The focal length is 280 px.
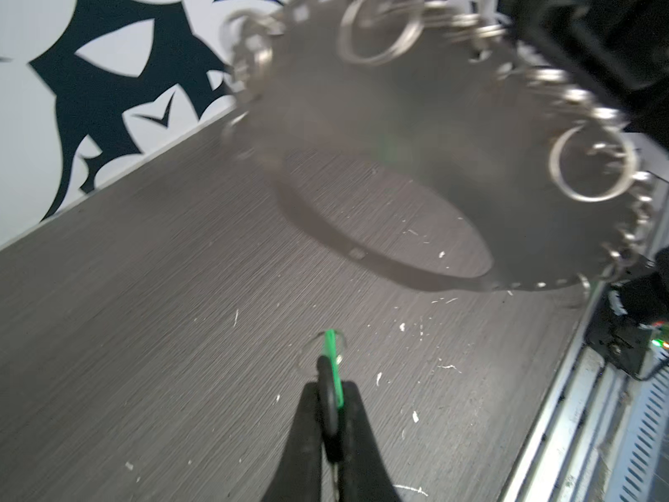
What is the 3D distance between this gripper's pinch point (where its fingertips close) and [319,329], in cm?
31.6

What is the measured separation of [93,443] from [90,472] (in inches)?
1.04

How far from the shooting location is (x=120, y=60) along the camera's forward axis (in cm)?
41.8

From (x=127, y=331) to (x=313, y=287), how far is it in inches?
10.40

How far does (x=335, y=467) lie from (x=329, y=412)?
1.4cm

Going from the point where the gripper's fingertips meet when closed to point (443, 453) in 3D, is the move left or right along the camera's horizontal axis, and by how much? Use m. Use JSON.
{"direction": "right", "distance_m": 0.136}

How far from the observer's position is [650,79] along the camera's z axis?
0.094 meters

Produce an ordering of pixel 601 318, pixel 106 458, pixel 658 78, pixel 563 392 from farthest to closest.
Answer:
pixel 601 318, pixel 563 392, pixel 106 458, pixel 658 78

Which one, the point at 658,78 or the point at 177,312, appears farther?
the point at 177,312

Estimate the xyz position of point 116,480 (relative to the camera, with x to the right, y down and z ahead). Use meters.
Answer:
(-0.247, 0.241, 0.320)

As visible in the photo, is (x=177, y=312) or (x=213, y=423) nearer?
(x=213, y=423)

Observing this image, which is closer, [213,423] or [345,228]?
[213,423]

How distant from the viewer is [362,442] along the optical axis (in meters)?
0.069

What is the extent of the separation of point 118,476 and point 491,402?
1.514 feet

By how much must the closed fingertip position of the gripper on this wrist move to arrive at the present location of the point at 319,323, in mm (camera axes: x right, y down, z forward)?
(-18, 49, 314)

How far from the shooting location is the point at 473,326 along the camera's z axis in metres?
0.425

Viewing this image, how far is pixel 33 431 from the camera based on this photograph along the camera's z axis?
0.332 metres

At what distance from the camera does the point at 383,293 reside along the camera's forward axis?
0.436 meters

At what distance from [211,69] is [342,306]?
0.495 m

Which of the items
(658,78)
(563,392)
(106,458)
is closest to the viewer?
(658,78)

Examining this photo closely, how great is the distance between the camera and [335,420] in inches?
3.03

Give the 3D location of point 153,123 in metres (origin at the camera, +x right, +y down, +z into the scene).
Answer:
(-0.341, -0.225, 0.509)

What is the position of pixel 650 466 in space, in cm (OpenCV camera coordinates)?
(38.8, 24.8, 36.4)

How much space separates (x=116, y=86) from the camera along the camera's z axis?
0.433 m

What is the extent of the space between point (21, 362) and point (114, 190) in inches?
10.33

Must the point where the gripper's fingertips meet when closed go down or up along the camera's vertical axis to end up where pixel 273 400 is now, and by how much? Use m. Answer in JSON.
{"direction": "down", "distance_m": 0.131}

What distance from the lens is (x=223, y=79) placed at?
562 mm
